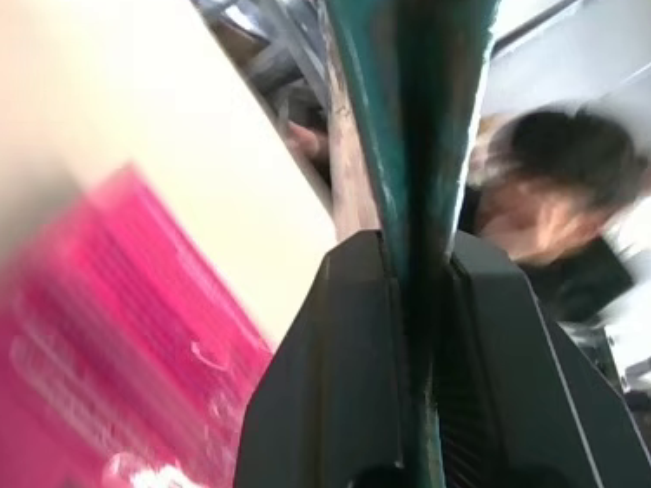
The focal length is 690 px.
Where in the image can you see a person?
(559, 205)

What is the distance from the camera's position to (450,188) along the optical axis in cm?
7.1

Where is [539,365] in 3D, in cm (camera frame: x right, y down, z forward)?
(2.0, 1.1, 6.5)

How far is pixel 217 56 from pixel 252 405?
0.649m

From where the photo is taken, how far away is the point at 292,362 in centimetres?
6.9

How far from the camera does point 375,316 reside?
0.233 ft

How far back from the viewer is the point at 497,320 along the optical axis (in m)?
0.069

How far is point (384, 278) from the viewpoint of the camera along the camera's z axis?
0.251 feet

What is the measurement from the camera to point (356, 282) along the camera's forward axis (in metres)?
0.076

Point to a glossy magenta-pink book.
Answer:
(49, 424)

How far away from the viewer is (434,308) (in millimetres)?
78

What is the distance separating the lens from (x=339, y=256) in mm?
83

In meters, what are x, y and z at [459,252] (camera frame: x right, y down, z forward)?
(0.016, 0.001, 0.081)
